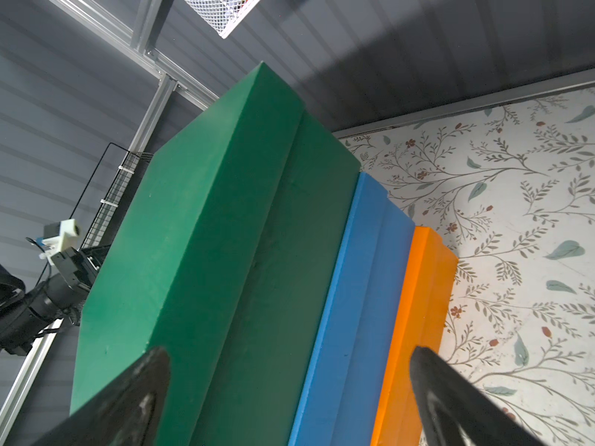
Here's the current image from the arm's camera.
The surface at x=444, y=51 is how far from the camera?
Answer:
~40.5 centimetres
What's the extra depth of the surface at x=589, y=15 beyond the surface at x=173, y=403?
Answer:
~18.1 centimetres
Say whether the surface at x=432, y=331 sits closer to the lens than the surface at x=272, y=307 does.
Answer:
no
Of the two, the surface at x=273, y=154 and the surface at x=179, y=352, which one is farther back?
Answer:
the surface at x=273, y=154
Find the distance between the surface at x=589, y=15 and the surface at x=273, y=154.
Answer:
~44.1 centimetres
